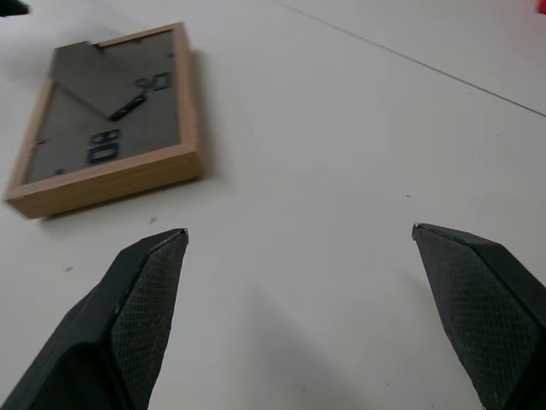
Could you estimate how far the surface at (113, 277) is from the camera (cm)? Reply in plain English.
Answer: Close to 6.9 centimetres.
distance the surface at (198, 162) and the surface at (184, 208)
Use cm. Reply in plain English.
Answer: It's about 2.6 centimetres.
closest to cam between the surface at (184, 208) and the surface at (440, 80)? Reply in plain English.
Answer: The surface at (184, 208) is the nearer one.
